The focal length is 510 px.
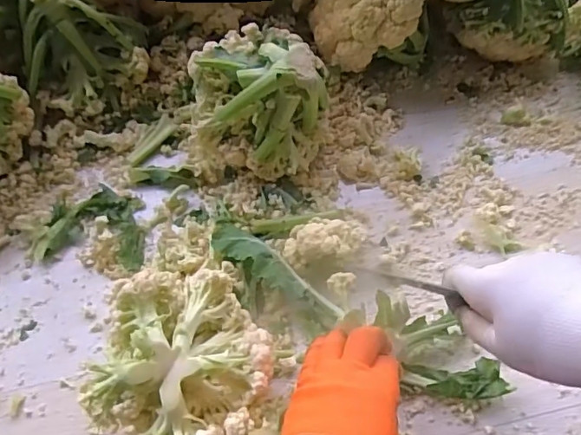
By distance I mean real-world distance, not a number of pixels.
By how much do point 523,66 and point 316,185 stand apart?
0.353 metres

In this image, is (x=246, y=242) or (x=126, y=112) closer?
(x=246, y=242)

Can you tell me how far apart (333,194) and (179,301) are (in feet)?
0.745

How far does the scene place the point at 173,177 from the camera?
22.36 inches

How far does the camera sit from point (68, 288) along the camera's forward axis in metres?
0.509

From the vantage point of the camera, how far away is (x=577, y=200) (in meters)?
0.572

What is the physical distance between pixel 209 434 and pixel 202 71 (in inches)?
13.99

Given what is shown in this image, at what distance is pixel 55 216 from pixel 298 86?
0.287m

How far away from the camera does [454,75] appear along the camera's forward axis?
68.1 cm

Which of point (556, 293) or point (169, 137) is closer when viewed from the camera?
point (556, 293)

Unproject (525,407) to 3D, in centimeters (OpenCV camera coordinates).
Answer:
(21.0, 17.0, 45.2)

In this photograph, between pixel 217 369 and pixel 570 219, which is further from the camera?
pixel 570 219

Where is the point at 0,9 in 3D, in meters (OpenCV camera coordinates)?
(-0.319, -0.230, 0.559)

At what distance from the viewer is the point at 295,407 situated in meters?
0.374

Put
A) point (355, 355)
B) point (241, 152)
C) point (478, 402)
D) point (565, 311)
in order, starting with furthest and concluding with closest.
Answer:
point (241, 152) → point (478, 402) → point (355, 355) → point (565, 311)

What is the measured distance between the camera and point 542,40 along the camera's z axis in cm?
63.9

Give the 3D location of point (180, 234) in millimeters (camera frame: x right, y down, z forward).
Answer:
(-115, 18, 531)

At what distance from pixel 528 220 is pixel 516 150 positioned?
103 millimetres

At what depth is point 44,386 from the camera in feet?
1.502

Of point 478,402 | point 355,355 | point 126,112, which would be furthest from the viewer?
point 126,112

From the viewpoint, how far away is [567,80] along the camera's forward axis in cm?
67.6

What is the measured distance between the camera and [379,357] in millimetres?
390

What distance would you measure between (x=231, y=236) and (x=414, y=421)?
0.789 feet
